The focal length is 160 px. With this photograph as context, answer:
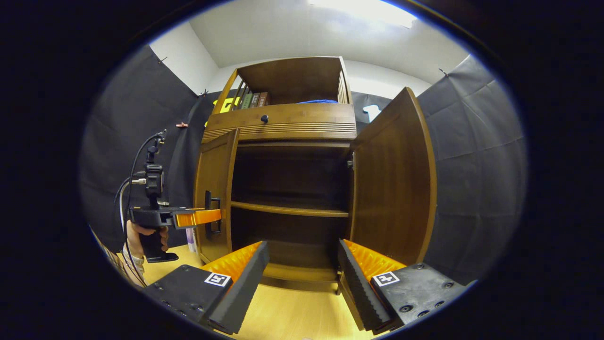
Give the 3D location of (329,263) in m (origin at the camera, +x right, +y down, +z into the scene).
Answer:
(0.110, 0.427, 0.527)

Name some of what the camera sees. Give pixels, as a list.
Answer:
- square coded markers [217,278]

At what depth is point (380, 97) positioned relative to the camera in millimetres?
1082

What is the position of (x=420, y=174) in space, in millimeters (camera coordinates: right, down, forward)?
(132, 1, 133)

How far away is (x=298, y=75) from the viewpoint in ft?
2.314

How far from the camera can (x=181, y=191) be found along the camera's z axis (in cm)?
87.8

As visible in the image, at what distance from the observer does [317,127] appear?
43.8 centimetres

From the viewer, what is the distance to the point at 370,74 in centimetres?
147.0

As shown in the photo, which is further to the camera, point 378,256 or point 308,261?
point 308,261

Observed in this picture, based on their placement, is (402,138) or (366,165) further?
(366,165)

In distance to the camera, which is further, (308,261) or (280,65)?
(280,65)

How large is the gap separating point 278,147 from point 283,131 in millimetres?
57

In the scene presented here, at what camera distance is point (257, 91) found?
2.835 ft

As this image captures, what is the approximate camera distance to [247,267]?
0.090 m

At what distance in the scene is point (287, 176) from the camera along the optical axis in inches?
32.06

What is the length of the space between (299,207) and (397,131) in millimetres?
381

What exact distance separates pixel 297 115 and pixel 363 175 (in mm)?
301

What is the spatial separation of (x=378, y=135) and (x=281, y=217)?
2.292 feet
